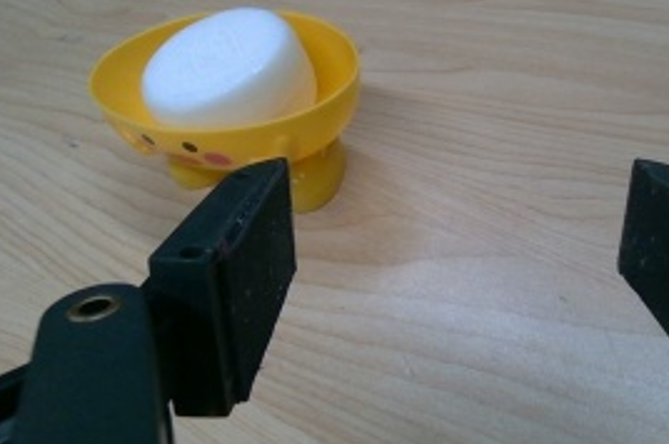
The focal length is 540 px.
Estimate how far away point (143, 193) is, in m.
0.260
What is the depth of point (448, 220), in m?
0.214
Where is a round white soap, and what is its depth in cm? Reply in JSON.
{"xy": [228, 78], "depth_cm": 19.6}
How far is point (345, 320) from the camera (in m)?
0.194
